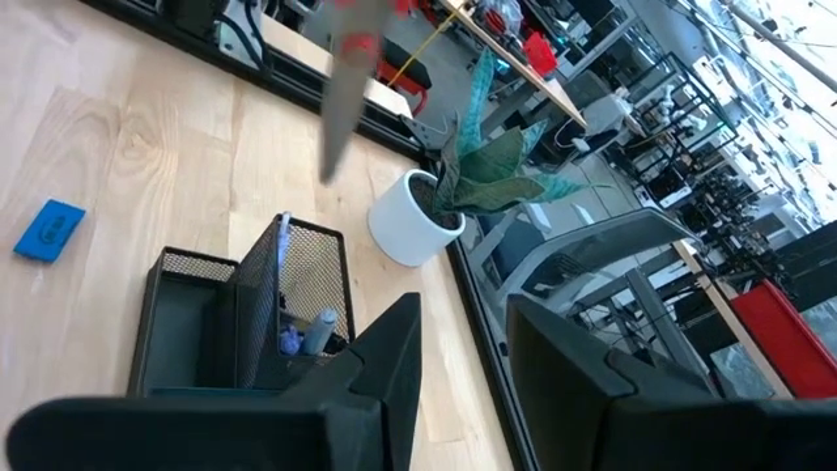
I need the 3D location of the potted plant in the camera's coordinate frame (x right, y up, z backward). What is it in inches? (2.3, 2.0, -16.2)
